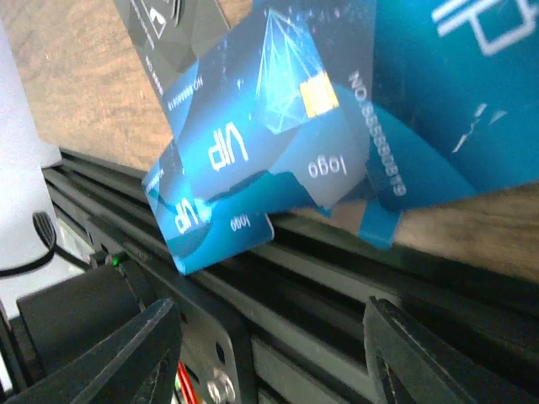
Compared with the jaws, the blue card at (x=199, y=240) is off to the left.
